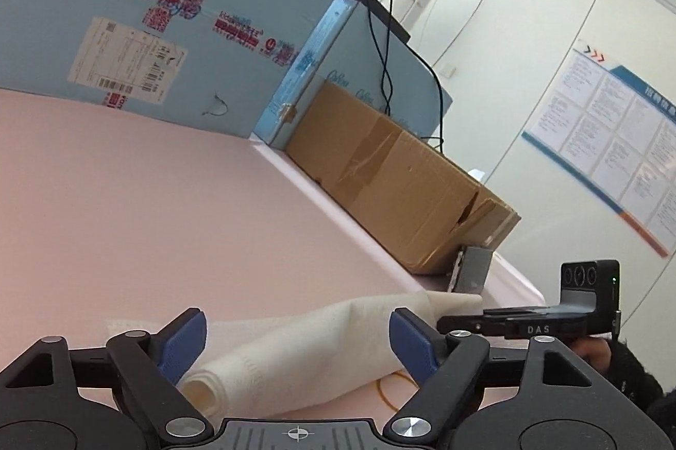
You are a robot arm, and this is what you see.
Q1. Quick one: depth of the brown cardboard box at (x=397, y=195)?
A1. Around 493mm

Q2. Planning a pinch grasp on the brown cardboard box at (x=397, y=195): how wide is it?
A2. Around 143mm

Q3. whats closer to the camera the pink table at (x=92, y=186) or the large blue box at (x=118, y=9)
A3. The pink table

Q4. how far apart the brown cardboard box at (x=397, y=195) and the pink table
A4. Around 369mm

